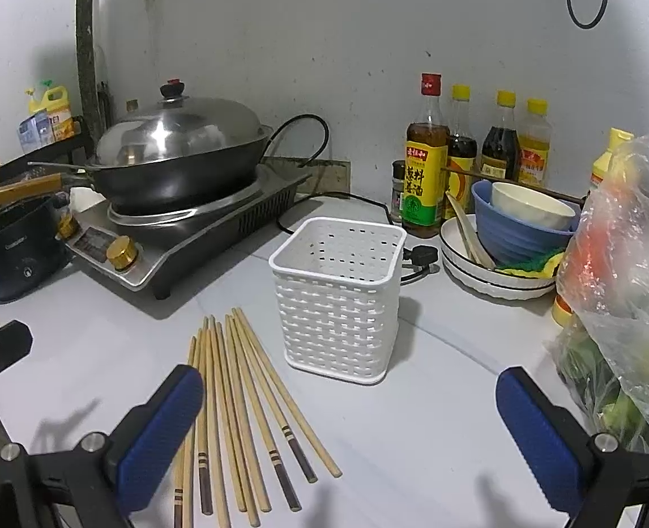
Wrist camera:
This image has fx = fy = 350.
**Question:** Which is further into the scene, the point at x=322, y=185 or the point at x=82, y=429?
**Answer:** point at x=322, y=185

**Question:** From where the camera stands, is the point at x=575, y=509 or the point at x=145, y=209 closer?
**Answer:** point at x=575, y=509

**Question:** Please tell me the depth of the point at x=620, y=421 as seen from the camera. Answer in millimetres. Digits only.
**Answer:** 182

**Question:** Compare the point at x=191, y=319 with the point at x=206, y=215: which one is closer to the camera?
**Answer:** point at x=191, y=319

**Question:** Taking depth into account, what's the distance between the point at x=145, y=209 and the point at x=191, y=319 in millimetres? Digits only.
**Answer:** 183

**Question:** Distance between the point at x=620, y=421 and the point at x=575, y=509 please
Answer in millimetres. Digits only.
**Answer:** 240

